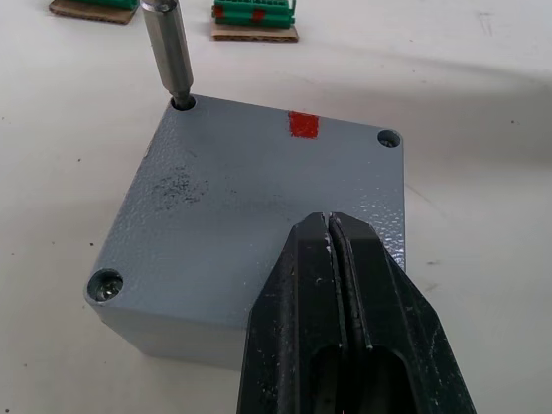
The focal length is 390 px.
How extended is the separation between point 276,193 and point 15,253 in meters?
0.11

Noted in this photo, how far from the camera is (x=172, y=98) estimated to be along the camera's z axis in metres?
0.12

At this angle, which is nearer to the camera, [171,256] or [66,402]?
[171,256]

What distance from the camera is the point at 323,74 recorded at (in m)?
0.22

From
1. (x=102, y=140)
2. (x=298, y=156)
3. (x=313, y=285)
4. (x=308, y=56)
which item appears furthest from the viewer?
(x=308, y=56)

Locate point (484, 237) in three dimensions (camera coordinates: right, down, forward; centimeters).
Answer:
(9.2, 1.4, 17.0)

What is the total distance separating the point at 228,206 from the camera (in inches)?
4.09

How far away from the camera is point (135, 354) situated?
0.432 ft

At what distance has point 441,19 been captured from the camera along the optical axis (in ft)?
0.85

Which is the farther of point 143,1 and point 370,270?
point 143,1

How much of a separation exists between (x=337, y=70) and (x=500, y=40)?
0.13m

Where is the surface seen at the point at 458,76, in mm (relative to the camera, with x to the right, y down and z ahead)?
(110, -78, 229)

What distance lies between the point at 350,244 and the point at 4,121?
177mm

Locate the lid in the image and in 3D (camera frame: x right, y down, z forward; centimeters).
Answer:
(260, 210), at (-0.4, 0.1, 10.4)

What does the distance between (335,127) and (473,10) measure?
0.23 metres

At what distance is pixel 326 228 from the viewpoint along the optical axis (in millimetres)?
88

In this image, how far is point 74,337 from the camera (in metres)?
0.13

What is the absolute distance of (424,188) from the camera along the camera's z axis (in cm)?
18.0
